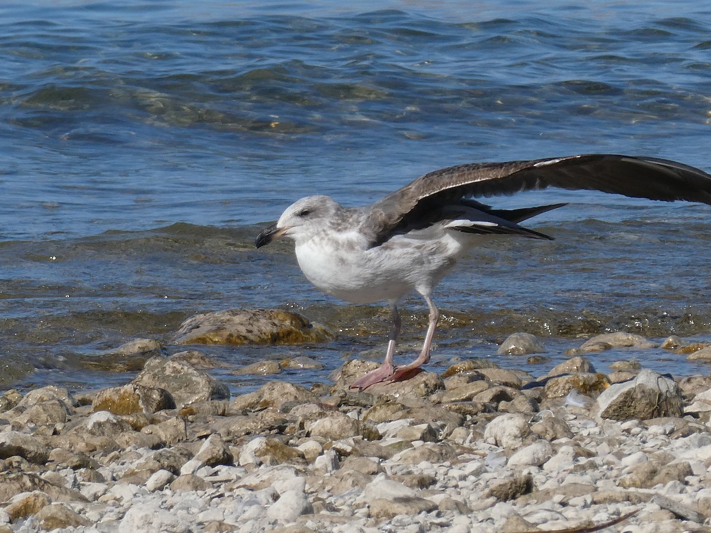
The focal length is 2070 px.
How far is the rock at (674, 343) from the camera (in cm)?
1331.2
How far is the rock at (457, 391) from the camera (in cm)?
1035.9
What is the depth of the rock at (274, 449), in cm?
855.5
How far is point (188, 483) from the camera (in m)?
7.871
